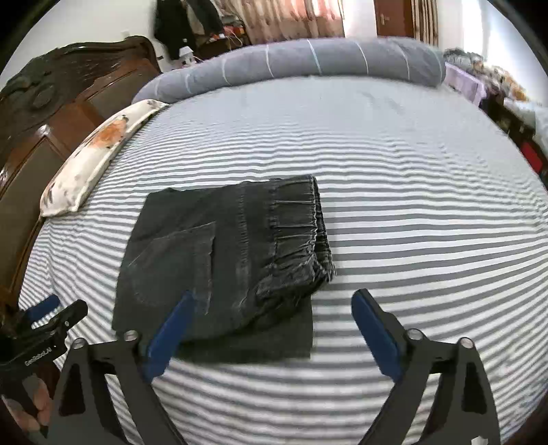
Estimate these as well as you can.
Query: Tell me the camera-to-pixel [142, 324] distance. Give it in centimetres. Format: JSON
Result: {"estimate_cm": 20.0}
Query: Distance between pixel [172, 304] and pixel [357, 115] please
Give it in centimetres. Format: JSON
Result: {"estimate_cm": 50.2}
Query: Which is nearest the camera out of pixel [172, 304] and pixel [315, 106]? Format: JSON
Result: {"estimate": "pixel [172, 304]"}
